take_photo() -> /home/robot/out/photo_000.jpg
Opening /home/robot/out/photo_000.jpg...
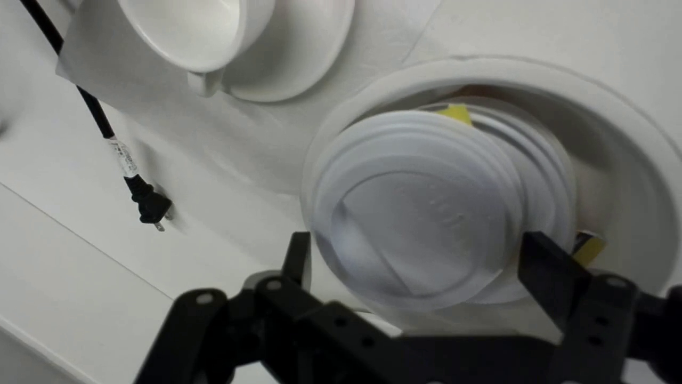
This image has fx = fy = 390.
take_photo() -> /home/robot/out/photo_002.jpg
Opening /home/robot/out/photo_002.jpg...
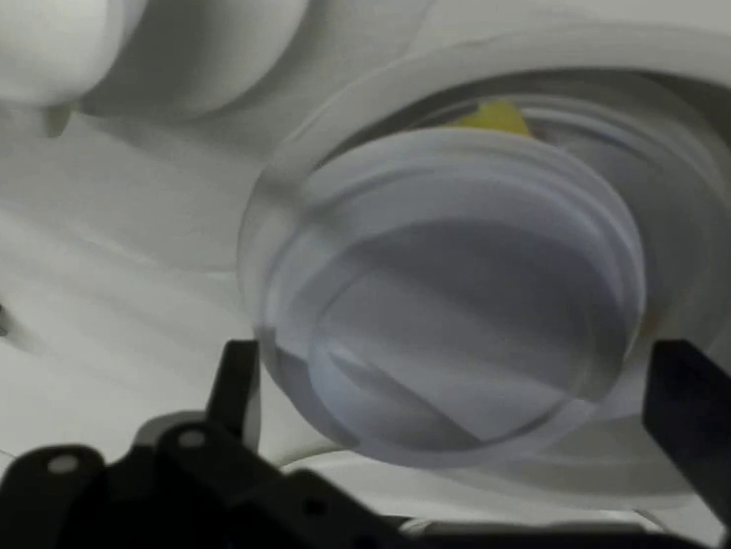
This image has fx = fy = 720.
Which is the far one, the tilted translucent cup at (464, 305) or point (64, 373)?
point (64, 373)
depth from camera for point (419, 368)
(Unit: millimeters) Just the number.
165
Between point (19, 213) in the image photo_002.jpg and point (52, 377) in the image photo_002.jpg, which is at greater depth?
point (52, 377) in the image photo_002.jpg
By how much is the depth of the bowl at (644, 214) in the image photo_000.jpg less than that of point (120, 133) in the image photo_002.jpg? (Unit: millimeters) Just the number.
49
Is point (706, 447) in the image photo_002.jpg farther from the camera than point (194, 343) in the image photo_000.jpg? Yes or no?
yes
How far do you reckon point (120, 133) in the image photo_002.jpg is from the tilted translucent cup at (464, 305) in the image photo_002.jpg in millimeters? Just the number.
126
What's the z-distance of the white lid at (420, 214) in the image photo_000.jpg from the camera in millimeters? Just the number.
155
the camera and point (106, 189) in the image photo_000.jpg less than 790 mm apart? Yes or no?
yes
